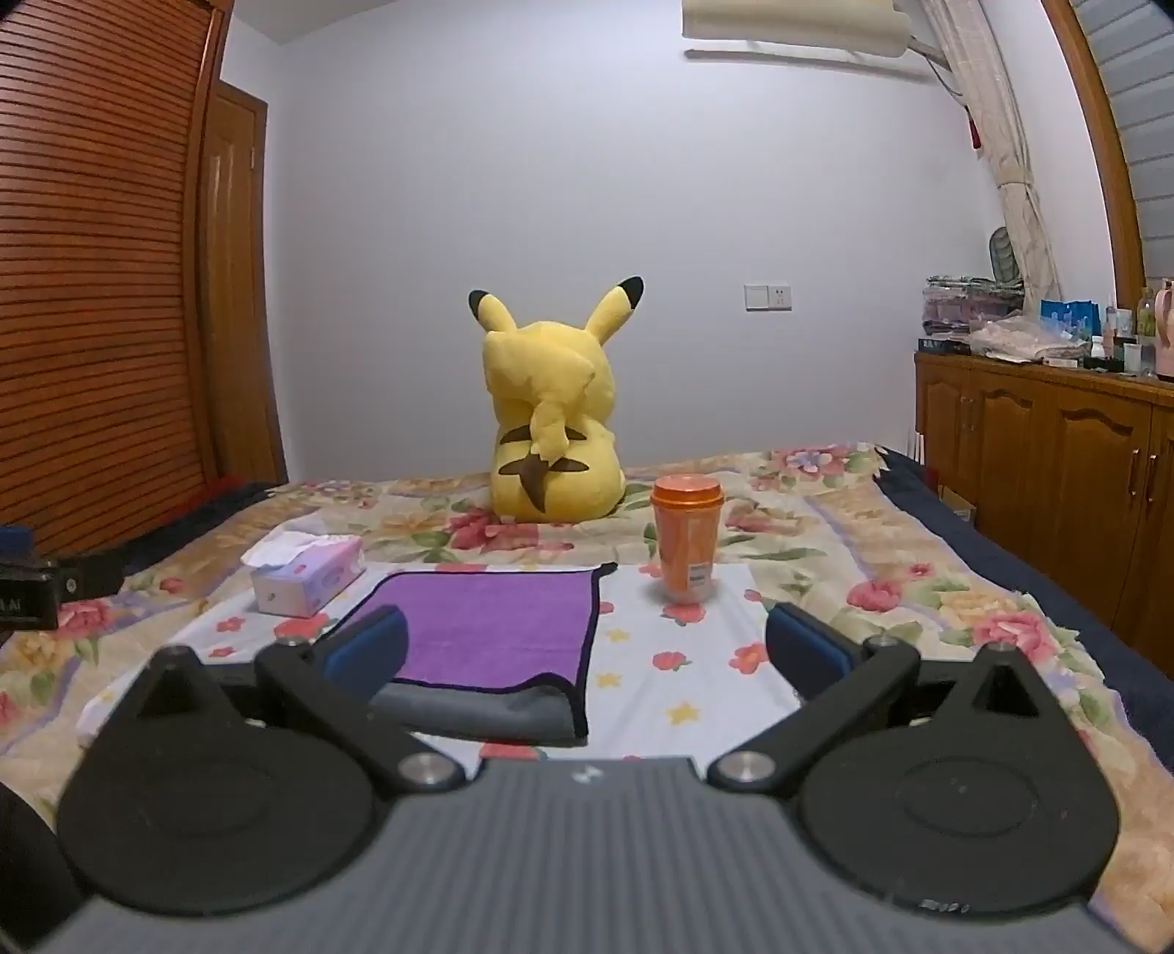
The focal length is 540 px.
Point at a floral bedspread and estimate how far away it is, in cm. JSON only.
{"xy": [821, 541], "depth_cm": 76.2}
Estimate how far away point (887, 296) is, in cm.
170.5
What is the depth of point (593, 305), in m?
1.832
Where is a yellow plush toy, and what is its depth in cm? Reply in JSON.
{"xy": [548, 372], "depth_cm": 87.2}
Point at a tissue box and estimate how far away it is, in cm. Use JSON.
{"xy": [299, 588], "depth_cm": 57.4}
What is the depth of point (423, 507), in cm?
110.0
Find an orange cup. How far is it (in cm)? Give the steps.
Pixel: (687, 501)
Opposite edges: (657, 538), (717, 538)
Size in the image = 717 − 657 = 60 px
Physical size ≈ 6.5 cm
Distance from the camera = focal length × physical size ÷ size in the image = 540 × 6.5 ÷ 60 = 58.5 cm
